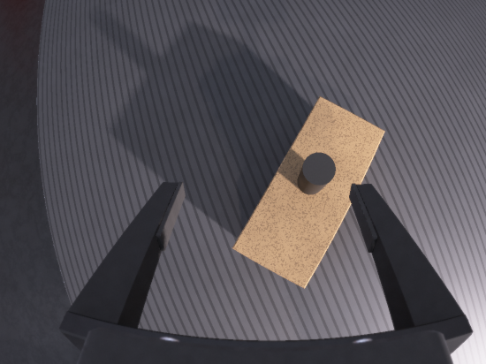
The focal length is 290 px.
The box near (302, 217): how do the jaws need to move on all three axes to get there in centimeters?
2.3 cm to the right, 6.1 cm down and 5.2 cm forward from the fingertips.
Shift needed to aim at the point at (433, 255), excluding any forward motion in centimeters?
Go 16.3 cm to the right and 13.8 cm down.
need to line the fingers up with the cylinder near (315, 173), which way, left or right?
Right, I think.
